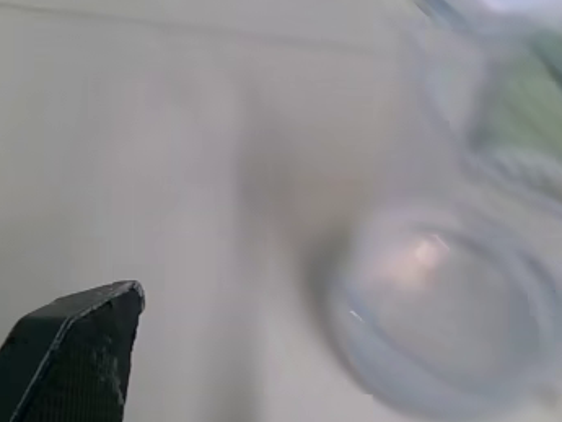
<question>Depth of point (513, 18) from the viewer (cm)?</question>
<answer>approx. 45.4 centimetres</answer>
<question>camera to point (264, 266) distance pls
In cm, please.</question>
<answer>approx. 26.3 centimetres</answer>
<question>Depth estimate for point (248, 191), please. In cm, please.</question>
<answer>approx. 29.3 centimetres</answer>
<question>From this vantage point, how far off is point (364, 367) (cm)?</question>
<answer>approx. 23.8 centimetres</answer>
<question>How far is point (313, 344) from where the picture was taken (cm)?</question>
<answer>approx. 24.1 centimetres</answer>
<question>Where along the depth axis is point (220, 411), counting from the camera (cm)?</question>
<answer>approx. 21.2 centimetres</answer>
